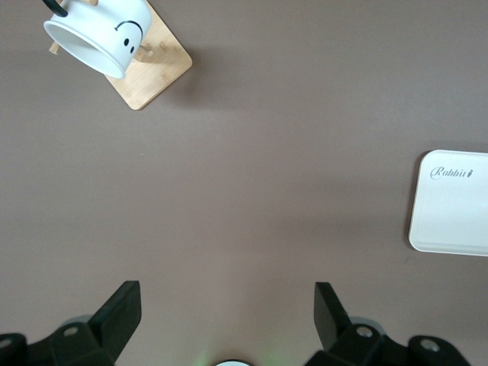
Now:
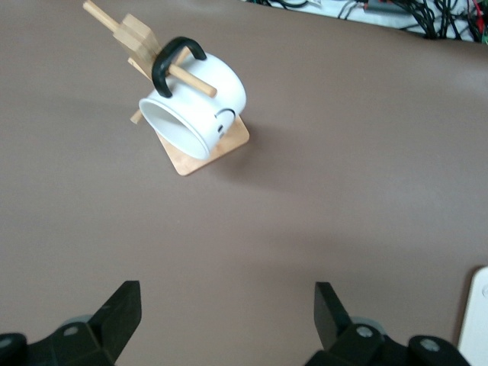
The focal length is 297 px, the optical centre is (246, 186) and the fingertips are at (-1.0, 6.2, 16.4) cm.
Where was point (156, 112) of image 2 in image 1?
[67, 37]
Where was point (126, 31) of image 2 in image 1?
out of view
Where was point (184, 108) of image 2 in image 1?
[83, 25]
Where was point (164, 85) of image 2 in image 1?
[55, 4]
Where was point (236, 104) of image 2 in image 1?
[137, 15]
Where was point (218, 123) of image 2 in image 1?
[121, 36]
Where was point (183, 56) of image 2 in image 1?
out of view
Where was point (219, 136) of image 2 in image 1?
[129, 51]
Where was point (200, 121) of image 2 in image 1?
[104, 38]
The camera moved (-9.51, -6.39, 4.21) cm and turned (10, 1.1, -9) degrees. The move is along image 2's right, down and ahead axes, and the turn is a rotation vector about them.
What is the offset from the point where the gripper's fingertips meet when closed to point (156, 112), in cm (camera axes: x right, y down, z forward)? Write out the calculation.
Same point in image 1: (67, 37)
Lens distortion: small
Corrected for the turn = (67, 37) rotated by (-10, -1.1, 9) degrees = (93, 72)
Disparity in x = 93 − 156 = -63 px
Pixels from centre = 93 − 246 = -153 px
Depth = (focal length × move right − pixels from centre × move ahead) ÷ disparity = (297 × (-9.51) − (-153) × 4.21) ÷ (-63) = (-2824.47 − (-644.13)) ÷ (-63) = -2180.34 ÷ (-63) = 34.6 cm
Right of the camera = (x − centre x) × depth ÷ focal length = (156 − 246) × 34.6 ÷ 297 = -10.5 cm
Down from the camera = (y − centre y) × depth ÷ focal length = (112 − 186) × 34.6 ÷ 297 = -8.6 cm
From the fingertips = (right, down, depth) − fingertips = (-10.5, -8.6, 34.6) − (-1.0, 6.2, 16.4) = (-9.5, -14.8, 18.2) cm
Is that point where the fingertips would close? no
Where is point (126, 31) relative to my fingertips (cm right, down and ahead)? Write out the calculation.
Same point in image 1: out of view, so can't triangulate
Depth by eye ≈ 25.5 cm
Right of the camera ≈ -10.4 cm
Down from the camera ≈ -13.5 cm
From the fingertips = (right, down, depth) − fingertips = (-10.4, -13.5, 25.5) − (-1.0, 6.2, 16.4) = (-9.4, -19.7, 9.1) cm
Is that point where the fingertips would close? no
